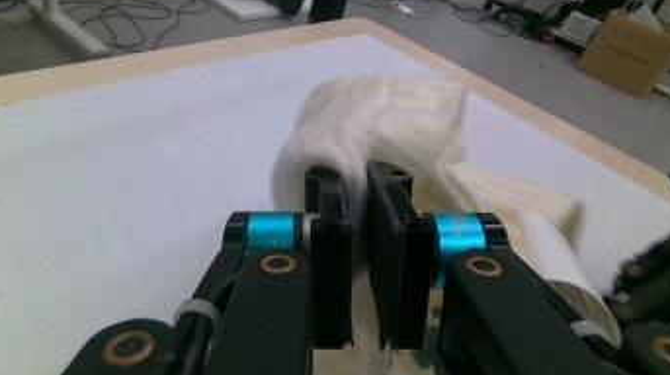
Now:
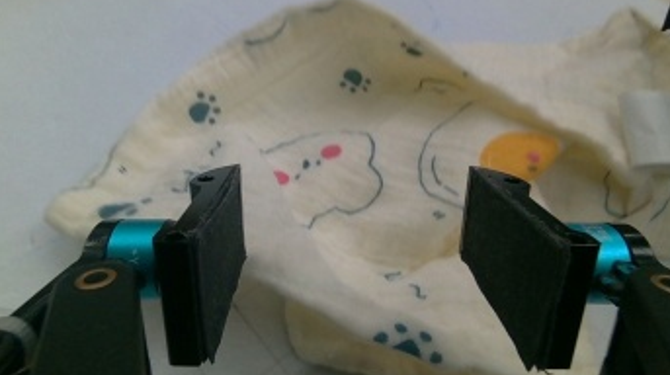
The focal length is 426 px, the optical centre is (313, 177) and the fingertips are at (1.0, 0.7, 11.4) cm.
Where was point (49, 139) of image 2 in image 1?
[57, 291]
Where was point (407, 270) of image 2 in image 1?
out of view
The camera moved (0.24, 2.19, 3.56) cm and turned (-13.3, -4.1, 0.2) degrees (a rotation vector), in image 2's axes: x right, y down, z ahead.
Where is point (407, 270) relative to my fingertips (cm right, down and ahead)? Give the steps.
In image 1: out of view, so can't triangulate
Depth ≈ 13.9 cm
Right of the camera = (x - centre x) × depth / focal length = (407 - 313) × 13.9 / 426 = 3.1 cm
Down from the camera = (y - centre y) × depth / focal length = (270 - 177) × 13.9 / 426 = 3.0 cm
Offset = (right, down, depth) - fingertips = (3.1, 3.0, 13.9) - (1.0, 0.7, 11.4) = (2.1, 2.3, 2.5) cm
If I closed now, would that point be between the fingertips? no
